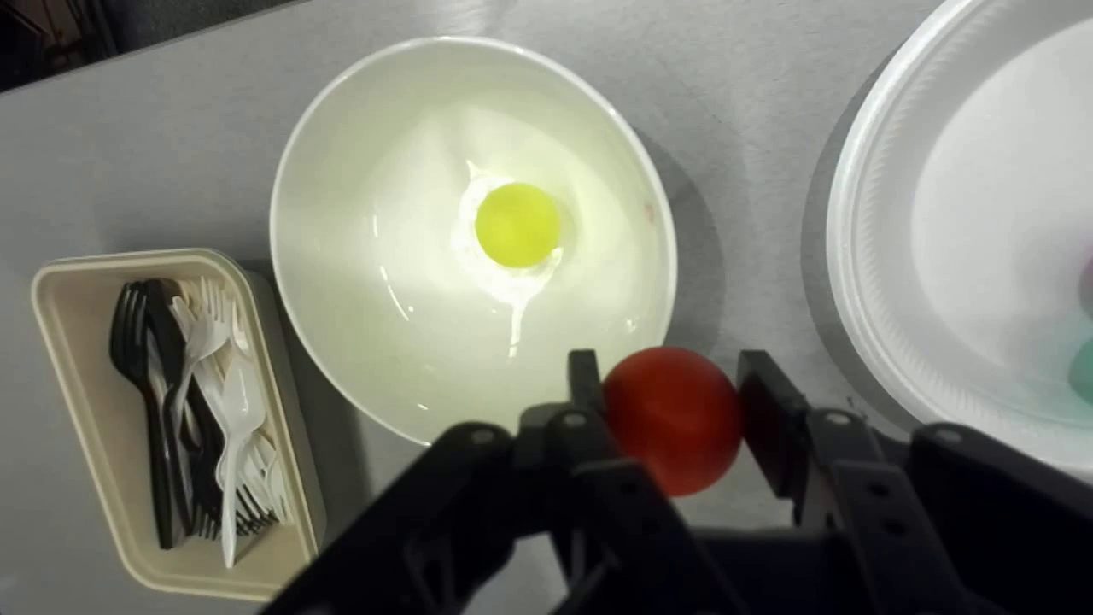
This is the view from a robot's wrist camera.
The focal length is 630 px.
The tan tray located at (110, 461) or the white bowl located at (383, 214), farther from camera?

The tan tray.

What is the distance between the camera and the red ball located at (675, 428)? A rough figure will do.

About 15 cm.

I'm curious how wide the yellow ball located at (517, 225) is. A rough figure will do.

About 4 cm.

